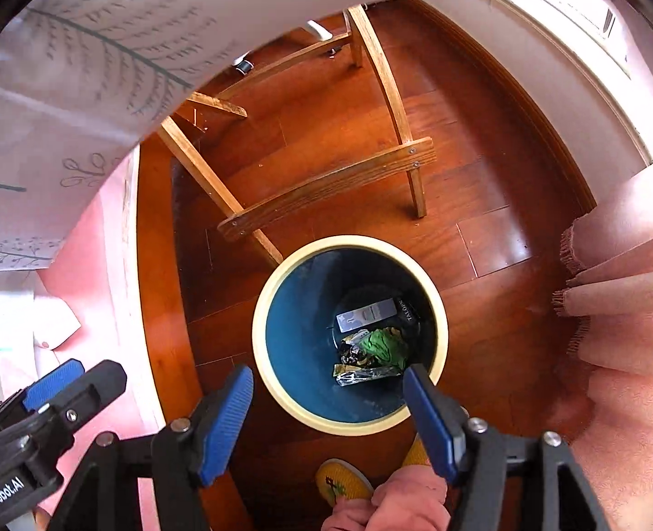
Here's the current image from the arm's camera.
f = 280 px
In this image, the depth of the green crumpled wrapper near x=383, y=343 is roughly 0.48 meters.
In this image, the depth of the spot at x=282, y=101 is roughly 0.75 meters.
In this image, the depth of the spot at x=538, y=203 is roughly 0.48 meters.
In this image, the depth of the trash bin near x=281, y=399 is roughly 0.33 meters.
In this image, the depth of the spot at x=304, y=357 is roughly 0.43 meters.
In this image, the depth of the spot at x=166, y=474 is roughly 0.05 meters.
